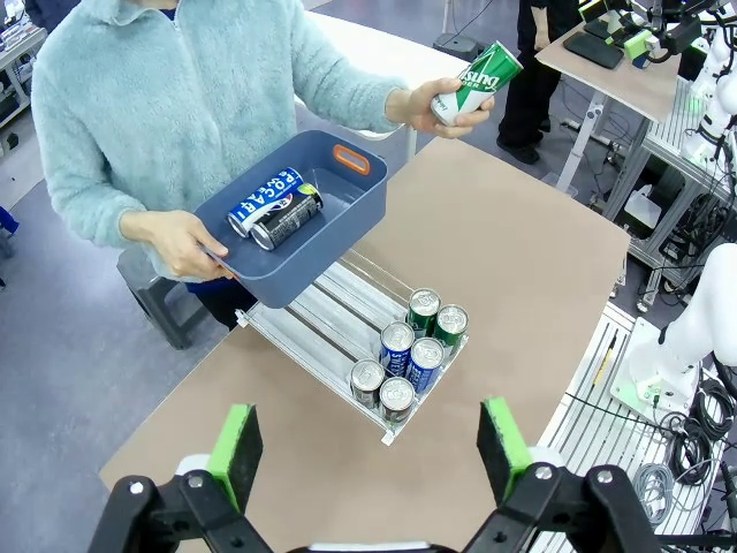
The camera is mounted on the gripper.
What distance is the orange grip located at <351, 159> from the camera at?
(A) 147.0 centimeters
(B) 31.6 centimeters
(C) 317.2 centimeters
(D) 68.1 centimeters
D

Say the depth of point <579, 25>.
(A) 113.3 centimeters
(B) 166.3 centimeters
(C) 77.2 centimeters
B

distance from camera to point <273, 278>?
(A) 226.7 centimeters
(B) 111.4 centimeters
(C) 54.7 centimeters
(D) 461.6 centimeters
C

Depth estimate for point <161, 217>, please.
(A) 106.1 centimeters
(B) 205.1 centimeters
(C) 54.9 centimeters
C

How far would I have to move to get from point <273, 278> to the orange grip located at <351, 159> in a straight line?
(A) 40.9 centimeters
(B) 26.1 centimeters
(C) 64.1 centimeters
B

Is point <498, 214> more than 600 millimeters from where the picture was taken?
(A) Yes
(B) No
A

